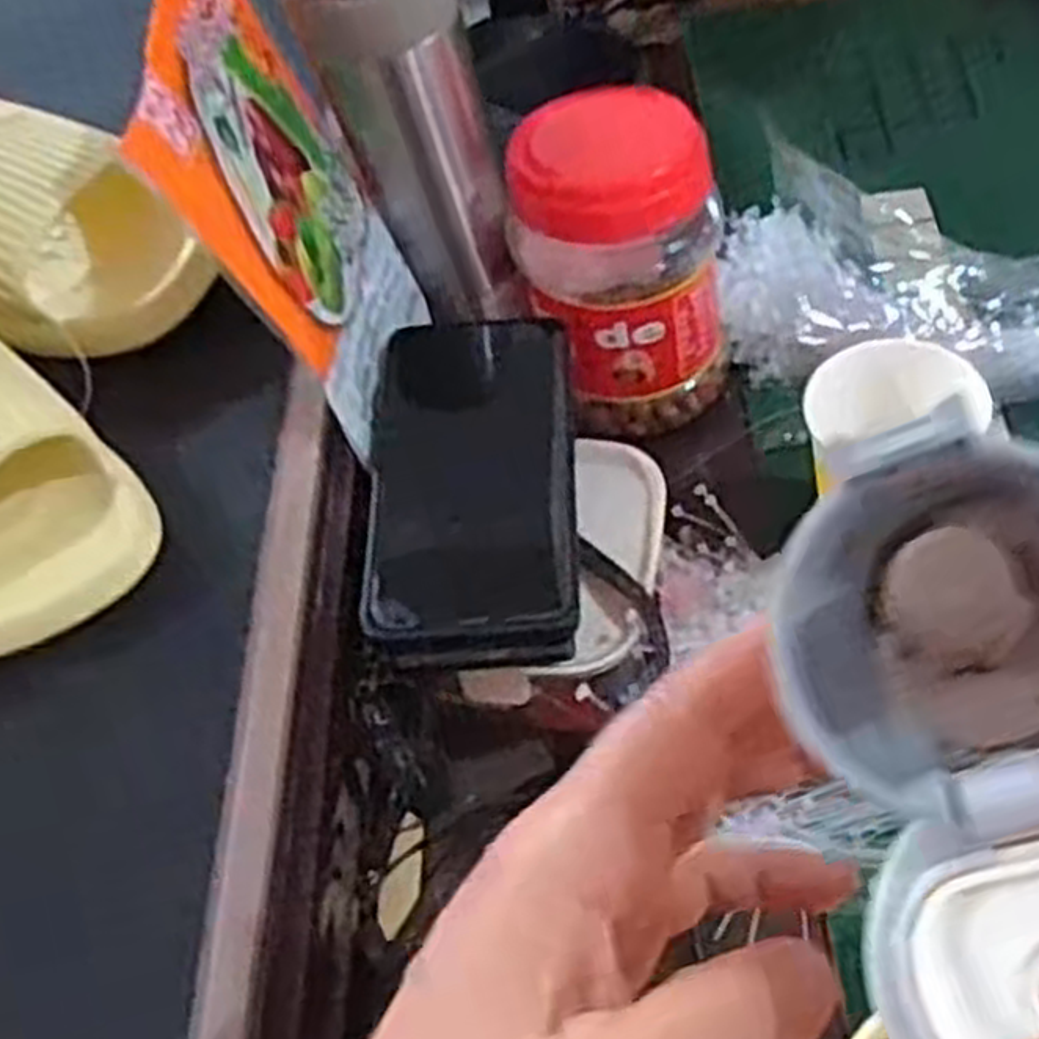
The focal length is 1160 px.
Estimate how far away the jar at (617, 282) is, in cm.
53.2
